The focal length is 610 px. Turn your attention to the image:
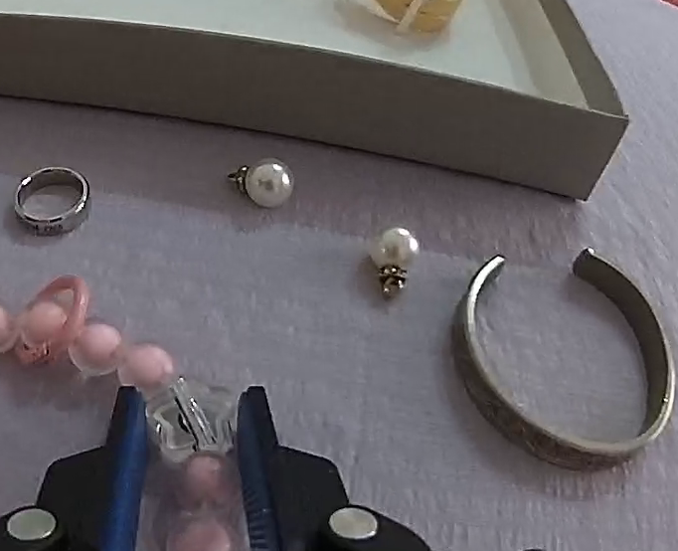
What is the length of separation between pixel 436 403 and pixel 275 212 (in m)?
0.068

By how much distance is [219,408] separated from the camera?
126 millimetres

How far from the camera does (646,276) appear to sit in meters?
0.185

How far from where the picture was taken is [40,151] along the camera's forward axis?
0.166 meters

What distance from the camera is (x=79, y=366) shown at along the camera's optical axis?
0.411 feet

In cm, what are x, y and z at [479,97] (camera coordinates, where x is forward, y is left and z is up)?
(16.8, -4.2, 4.9)

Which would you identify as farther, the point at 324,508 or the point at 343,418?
the point at 343,418

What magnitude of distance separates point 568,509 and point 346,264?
8.5 centimetres

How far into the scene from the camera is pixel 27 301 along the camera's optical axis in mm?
135

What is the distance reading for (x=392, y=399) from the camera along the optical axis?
0.462ft

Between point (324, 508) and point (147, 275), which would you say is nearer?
point (324, 508)

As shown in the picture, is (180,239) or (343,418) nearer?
(343,418)

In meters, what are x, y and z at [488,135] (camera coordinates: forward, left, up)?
(0.178, -0.046, 0.041)

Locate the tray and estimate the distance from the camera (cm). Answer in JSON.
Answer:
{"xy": [195, 87], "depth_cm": 17.1}

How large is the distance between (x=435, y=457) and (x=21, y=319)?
9.9 centimetres

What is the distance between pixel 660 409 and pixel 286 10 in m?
0.201

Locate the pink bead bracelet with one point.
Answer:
[36, 405]

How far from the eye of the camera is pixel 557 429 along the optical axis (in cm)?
13.7

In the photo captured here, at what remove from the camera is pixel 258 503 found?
0.089 m
